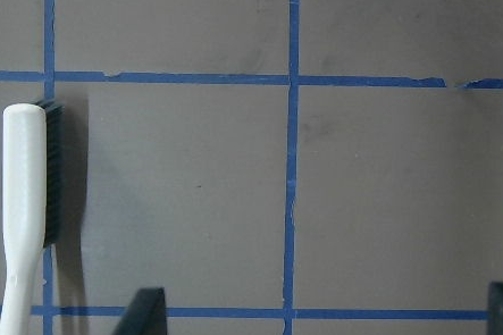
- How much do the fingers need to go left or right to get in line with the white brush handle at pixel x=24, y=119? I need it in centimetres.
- Around 24.7 centimetres left.
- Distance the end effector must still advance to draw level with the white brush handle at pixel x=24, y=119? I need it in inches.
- The white brush handle at pixel x=24, y=119 is 12.3 inches ahead.
